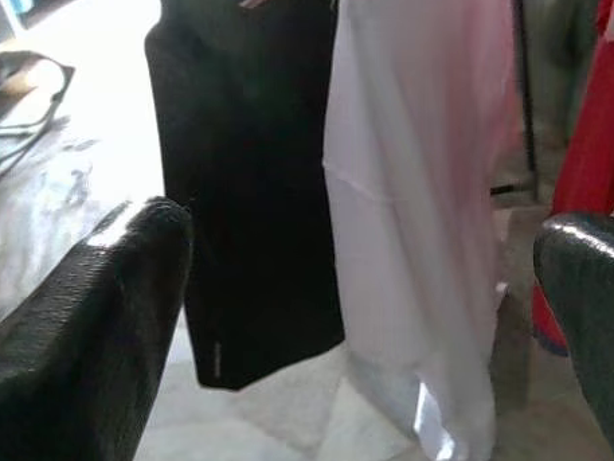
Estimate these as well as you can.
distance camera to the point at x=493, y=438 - 0.795 meters.
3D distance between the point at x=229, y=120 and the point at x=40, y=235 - 1.114 meters.
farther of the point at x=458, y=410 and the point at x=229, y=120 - The point at x=458, y=410.
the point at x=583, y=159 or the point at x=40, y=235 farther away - The point at x=40, y=235.
